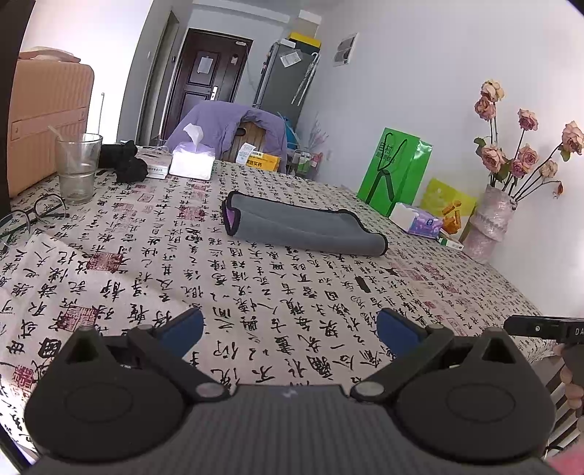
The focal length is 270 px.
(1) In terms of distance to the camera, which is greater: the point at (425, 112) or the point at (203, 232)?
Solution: The point at (425, 112)
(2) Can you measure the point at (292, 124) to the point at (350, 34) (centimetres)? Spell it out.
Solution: One hundred forty centimetres
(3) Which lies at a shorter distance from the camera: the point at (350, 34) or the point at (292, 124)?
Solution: The point at (350, 34)
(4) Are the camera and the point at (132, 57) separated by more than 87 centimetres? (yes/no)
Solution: Yes
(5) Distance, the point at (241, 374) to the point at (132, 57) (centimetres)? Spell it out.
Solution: Three hundred four centimetres
